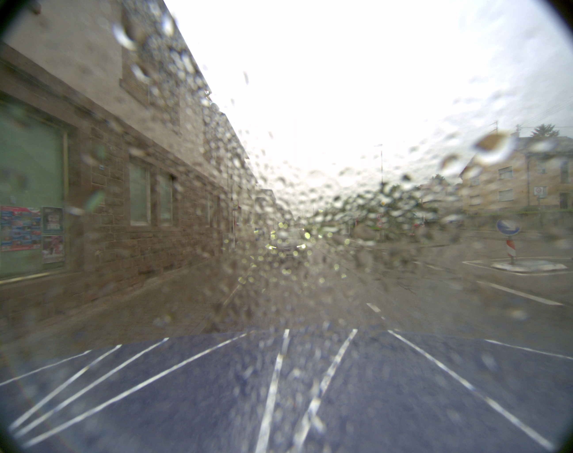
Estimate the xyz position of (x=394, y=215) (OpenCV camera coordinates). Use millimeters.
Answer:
(9570, -1144, 18066)

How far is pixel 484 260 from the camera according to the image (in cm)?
796

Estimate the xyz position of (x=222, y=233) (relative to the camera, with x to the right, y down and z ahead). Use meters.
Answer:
(-3.50, 0.25, 10.77)

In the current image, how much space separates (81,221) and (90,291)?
1234mm

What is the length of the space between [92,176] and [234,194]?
9.95 meters

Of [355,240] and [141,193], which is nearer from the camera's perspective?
[141,193]

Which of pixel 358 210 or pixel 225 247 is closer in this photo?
pixel 225 247

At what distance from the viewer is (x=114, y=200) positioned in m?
4.13

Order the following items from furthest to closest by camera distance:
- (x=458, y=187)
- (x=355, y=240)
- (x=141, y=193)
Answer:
(x=458, y=187), (x=355, y=240), (x=141, y=193)

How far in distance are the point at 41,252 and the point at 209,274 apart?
4124 mm

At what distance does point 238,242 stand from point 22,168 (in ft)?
31.6

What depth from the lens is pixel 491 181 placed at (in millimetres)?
26125

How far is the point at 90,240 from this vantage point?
3.59 metres

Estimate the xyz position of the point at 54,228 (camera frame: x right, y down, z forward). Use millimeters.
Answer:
(-3700, -10, 3192)

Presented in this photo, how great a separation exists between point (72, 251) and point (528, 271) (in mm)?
10999

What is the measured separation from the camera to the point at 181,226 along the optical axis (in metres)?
6.68

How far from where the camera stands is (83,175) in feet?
11.5

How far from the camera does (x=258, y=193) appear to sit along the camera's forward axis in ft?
126

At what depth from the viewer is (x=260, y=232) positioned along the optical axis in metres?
27.0

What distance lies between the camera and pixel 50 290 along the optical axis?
2967mm

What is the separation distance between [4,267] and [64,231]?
826 millimetres

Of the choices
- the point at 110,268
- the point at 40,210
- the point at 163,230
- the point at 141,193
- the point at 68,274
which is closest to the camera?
the point at 40,210

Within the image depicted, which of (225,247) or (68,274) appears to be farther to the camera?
(225,247)
